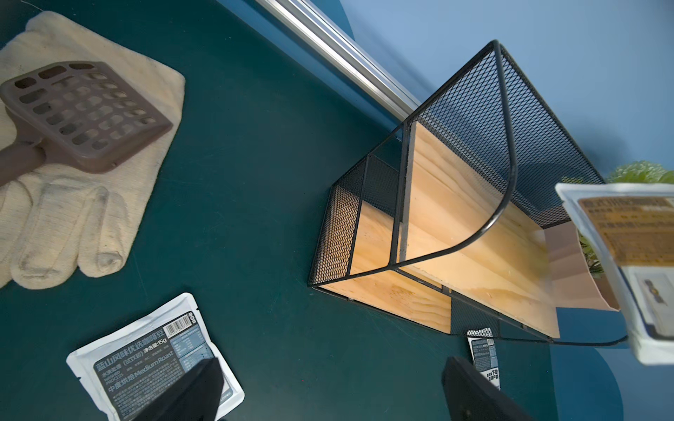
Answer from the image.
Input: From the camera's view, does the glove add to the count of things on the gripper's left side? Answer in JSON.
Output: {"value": "yes"}
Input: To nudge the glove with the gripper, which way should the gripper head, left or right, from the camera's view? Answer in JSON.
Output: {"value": "left"}
